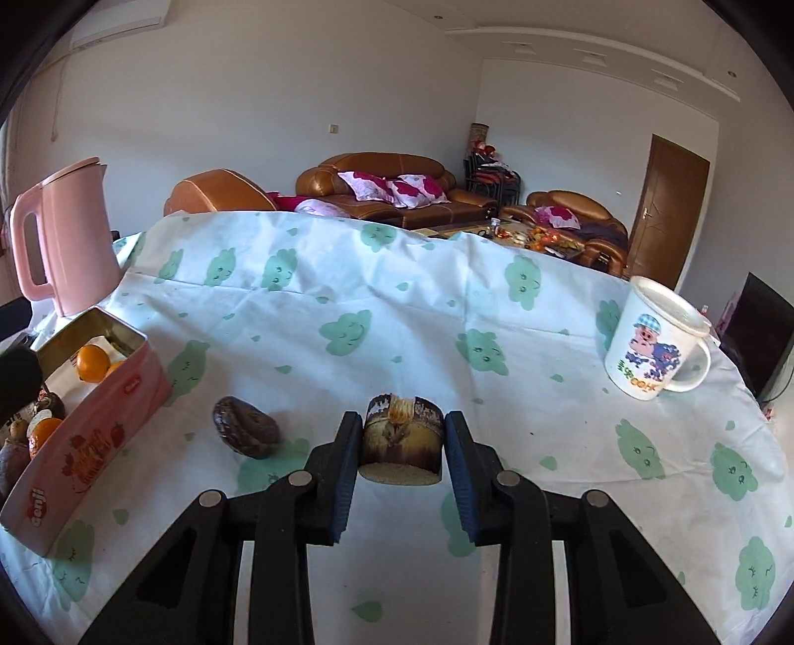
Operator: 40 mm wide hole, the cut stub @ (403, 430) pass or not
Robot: yes
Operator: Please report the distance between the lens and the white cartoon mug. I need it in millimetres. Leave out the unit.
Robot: 191
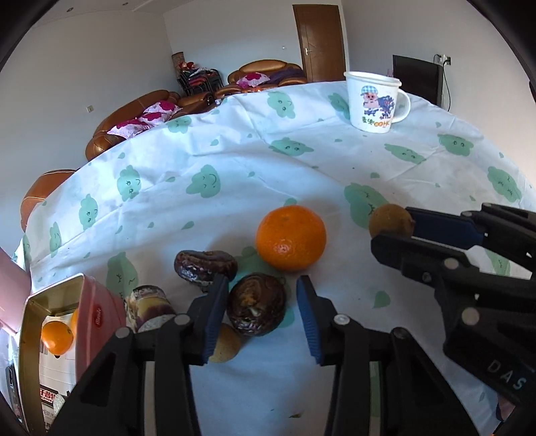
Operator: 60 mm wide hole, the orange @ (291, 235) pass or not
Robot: yes
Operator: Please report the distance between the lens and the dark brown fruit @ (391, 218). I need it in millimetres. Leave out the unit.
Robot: 95
